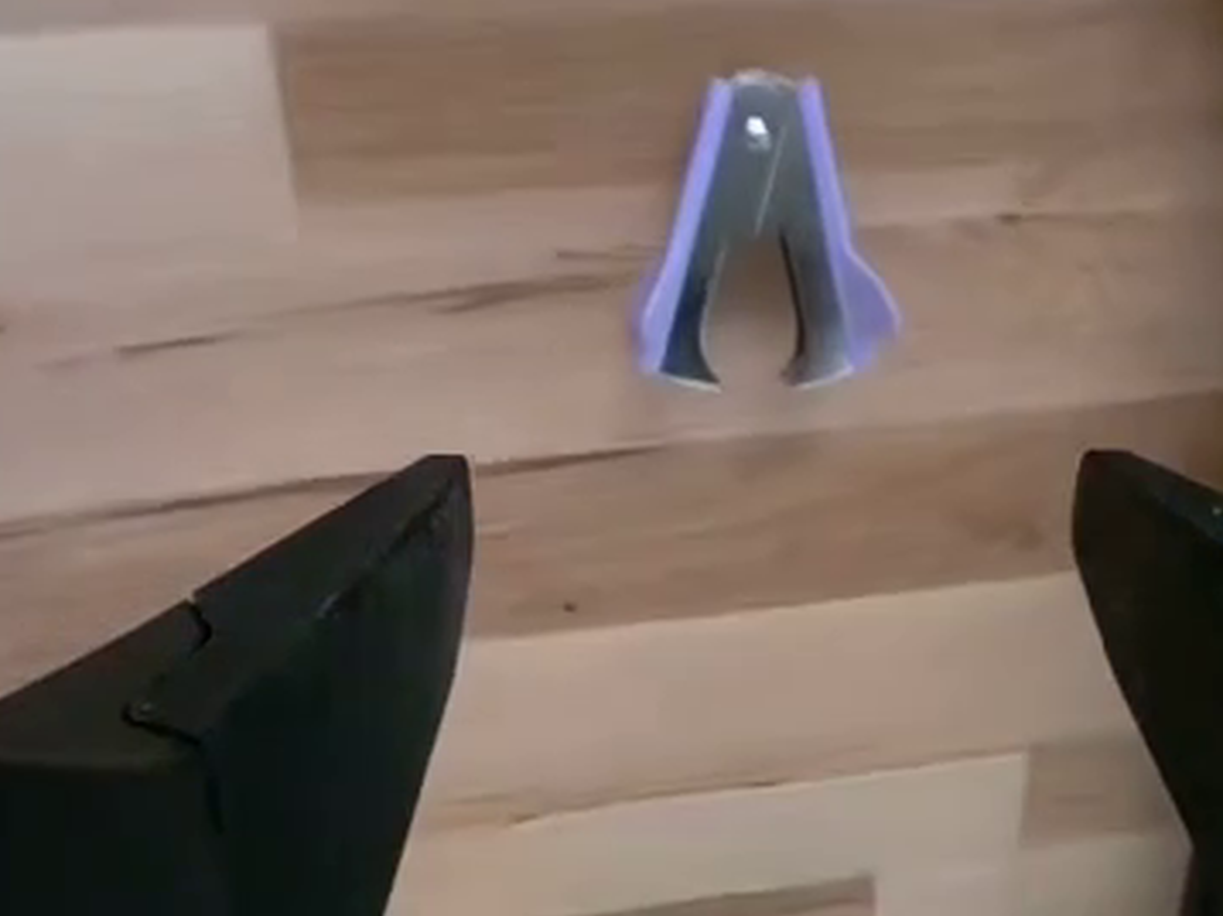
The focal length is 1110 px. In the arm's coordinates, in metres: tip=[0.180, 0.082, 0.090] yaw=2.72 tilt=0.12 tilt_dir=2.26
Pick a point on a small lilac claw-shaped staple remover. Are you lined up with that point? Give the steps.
Small lilac claw-shaped staple remover: at (760, 189)
Spot straight below the gripper: (686, 187)
Gap right in the picture: about 0.014 m
Gap up in the picture: about -0.001 m
Picture right, in the arm's axes = (cos(yaw), sin(yaw)) = (cos(2.72), sin(2.72)) = (-0.912, 0.409)
Picture up, in the arm's axes = (-sin(yaw), cos(yaw)) = (-0.409, -0.912)
Move = gap right * picture right + gap up * picture up = 0.014 * (-0.912, 0.409) + (-0.001) * (-0.409, -0.912) = (-0.012, 0.007) m
Goal = tip + move = (0.180, 0.082) + (-0.012, 0.007) = (0.168, 0.089) m
Length of the move = sqrt((-0.012)^2 + 0.007^2) = 0.014 m
Lined up (within 0.02 m)? 0.014 < 0.02, so yes
